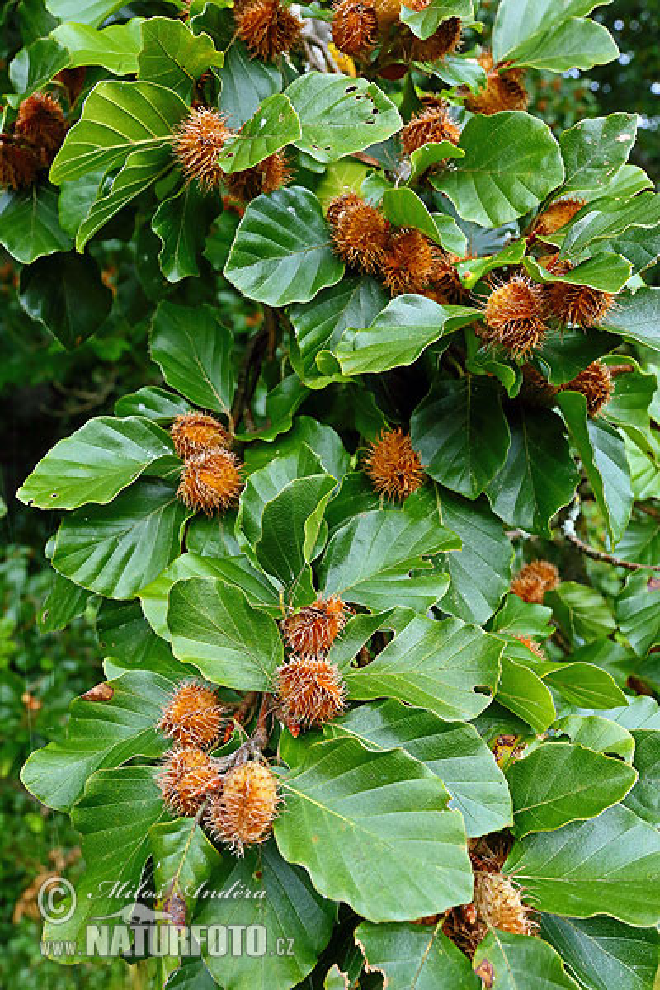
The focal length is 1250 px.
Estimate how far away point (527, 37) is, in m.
0.525
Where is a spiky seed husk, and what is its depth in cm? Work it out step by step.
Pixel: (245, 807)
Edges: (230, 845), (263, 764)
Span in the image = sqrt((263 - 230)^2 + (845 - 764)^2) = 87 px
Physical span: about 2.6 cm
Distance from the camera = focal length * physical span / span in the image = 1250 * 2.6 / 87 = 37.4 cm
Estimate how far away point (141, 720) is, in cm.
43.8
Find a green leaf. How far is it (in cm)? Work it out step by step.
Pixel: (373, 830)
Edges: (292, 768), (466, 901)
Span in the image = sqrt((466 - 292)^2 + (901 - 768)^2) = 219 px
Physical span: about 6.4 cm
Distance from the camera = focal length * physical span / span in the image = 1250 * 6.4 / 219 = 36.5 cm
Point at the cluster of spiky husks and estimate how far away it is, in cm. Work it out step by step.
Pixel: (205, 159)
Edges: (177, 131), (278, 188)
Span in the image = sqrt((278 - 177)^2 + (188 - 131)^2) = 116 px
Physical span: about 4.4 cm
Distance from the camera = focal length * physical span / span in the image = 1250 * 4.4 / 116 = 47.4 cm
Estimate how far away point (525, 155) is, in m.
0.463
